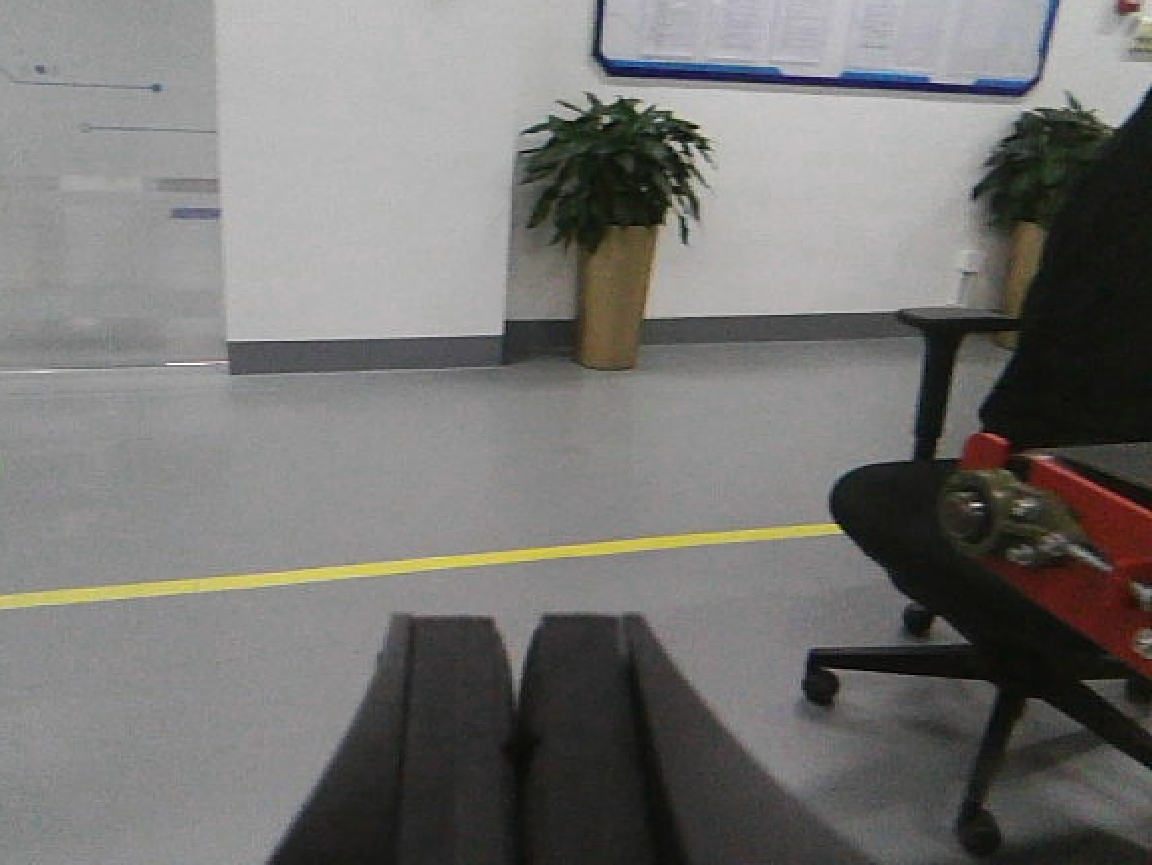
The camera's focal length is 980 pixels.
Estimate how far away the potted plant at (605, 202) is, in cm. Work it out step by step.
True size ~ 84.8 cm
Opposite edges: (577, 336), (627, 99)
Apparent size = sqrt((627 - 577)**2 + (336 - 99)**2) = 242 px
Depth = focal length * true size / apparent size = 980 * 84.8 / 242 = 343.4 cm
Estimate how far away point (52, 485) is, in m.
2.394
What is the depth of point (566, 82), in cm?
349.5
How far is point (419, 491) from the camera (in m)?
2.475
